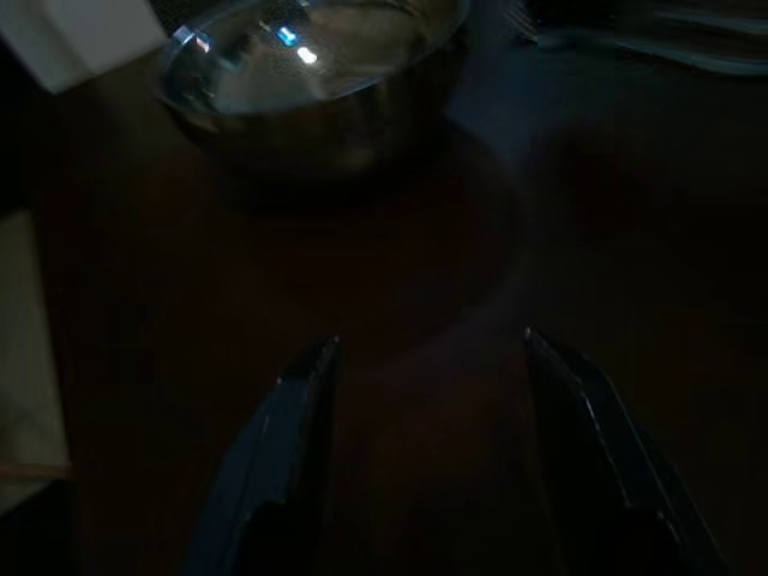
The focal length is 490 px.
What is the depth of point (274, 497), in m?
0.07
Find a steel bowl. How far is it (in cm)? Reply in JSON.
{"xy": [279, 119], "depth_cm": 20.5}
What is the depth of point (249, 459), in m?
0.07
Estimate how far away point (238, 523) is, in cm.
6.2
